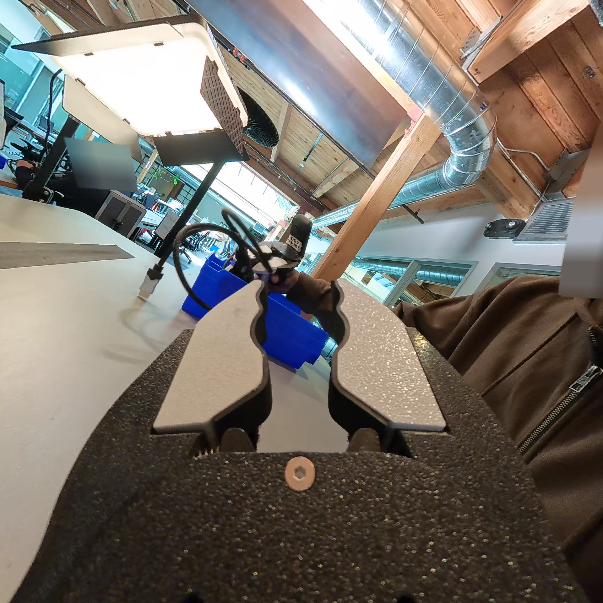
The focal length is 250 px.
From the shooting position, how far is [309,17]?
1766 millimetres

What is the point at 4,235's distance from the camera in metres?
0.314

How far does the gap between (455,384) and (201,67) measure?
0.589 m

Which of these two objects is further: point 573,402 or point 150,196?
point 150,196

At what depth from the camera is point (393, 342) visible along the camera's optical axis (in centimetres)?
8.7

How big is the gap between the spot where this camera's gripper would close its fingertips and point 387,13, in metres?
1.952

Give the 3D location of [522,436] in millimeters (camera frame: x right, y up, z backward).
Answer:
(268, -164, -306)

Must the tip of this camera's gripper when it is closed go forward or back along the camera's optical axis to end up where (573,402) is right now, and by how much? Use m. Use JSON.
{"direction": "forward", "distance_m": 0.143}

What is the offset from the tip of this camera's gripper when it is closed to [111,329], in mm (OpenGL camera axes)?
(-206, -41, -131)

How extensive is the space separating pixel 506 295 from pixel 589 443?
238 mm

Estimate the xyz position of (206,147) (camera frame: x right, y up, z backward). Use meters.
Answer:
(-0.231, 0.375, -0.617)

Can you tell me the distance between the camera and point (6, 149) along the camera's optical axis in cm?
357.5

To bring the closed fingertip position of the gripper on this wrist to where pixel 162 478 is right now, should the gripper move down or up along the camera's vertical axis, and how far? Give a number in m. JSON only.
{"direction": "down", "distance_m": 0.044}

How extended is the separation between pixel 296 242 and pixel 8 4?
25.933ft

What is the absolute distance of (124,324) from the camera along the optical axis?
0.982ft

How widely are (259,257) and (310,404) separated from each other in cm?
28.0

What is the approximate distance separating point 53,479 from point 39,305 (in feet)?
0.606

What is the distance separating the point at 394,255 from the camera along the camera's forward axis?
3.868 m

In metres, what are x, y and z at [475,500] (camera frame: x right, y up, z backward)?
(0.034, -0.039, -0.049)

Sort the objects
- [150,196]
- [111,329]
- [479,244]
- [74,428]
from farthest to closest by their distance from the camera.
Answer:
1. [150,196]
2. [479,244]
3. [111,329]
4. [74,428]

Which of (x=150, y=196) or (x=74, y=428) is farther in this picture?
(x=150, y=196)

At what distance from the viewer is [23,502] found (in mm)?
119

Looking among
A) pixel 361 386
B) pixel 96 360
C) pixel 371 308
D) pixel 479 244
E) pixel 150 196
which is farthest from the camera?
pixel 150 196

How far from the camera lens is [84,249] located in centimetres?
42.1

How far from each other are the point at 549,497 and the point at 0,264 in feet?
1.994

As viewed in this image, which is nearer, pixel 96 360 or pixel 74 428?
pixel 74 428

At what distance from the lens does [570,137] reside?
200.8 cm
